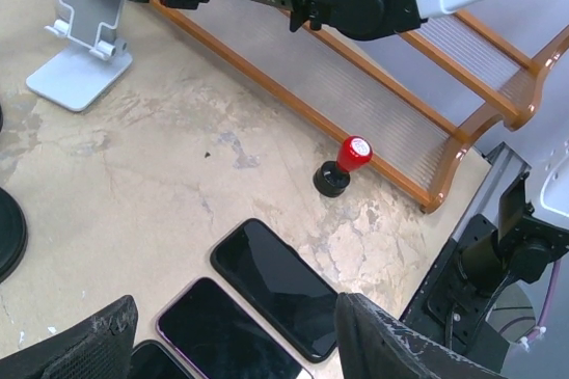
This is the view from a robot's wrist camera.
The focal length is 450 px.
- how far ahead of the gripper tips is the phone located at <247, 367> along its axis
Reply in plain English.
- About 9.3 centimeters, forward only.
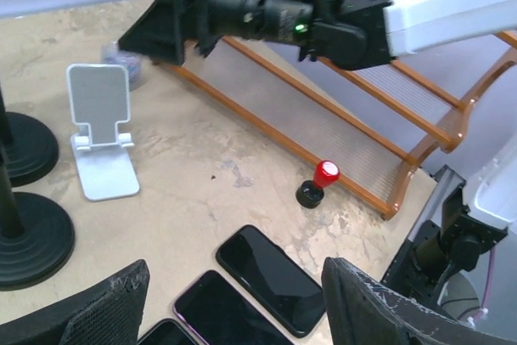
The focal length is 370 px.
- how far ahead of the gripper tips is the phone located at <247, 342> along its axis
Reply in plain English.
- About 7.9 centimeters, forward only.
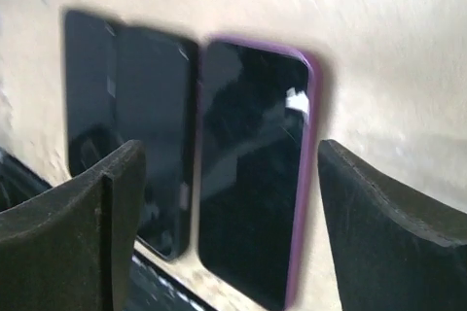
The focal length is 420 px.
- how far ahead of the gripper tips is the purple-edged phone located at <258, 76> along its axis
Reply in plain English.
- About 6.0 centimeters, forward only.
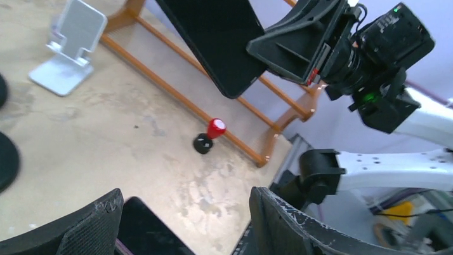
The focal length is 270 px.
- how far ahead of the gripper tips is the phone located at <150, 240> along its axis
Reply in plain English.
- About 8.2 centimeters, forward only.
